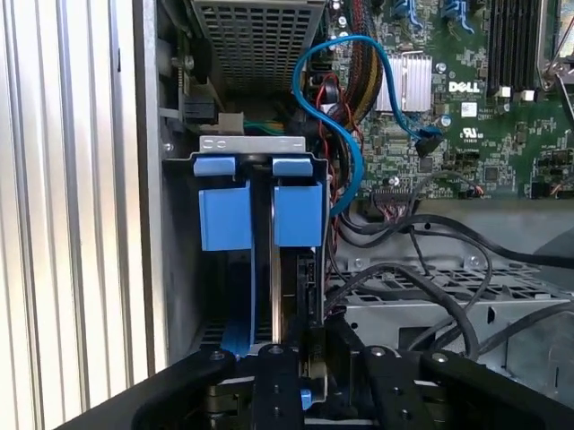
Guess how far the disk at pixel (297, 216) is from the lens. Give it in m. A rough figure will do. 0.15 m
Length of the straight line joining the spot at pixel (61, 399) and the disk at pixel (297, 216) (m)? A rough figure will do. 0.29 m
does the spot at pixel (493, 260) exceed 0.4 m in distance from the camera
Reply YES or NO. NO
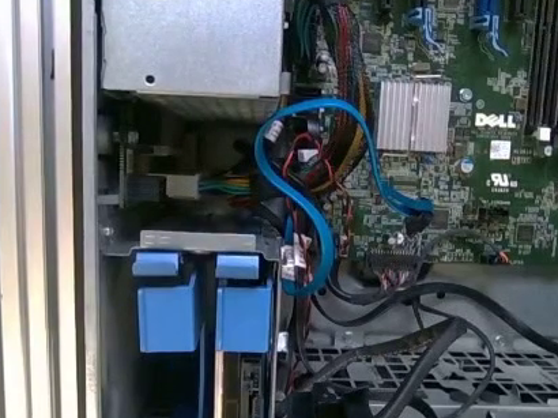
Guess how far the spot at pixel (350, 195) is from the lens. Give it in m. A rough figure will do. 0.34 m
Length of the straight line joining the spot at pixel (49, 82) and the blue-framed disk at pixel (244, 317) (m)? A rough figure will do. 0.22 m
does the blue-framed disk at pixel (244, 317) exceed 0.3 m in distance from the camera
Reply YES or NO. NO
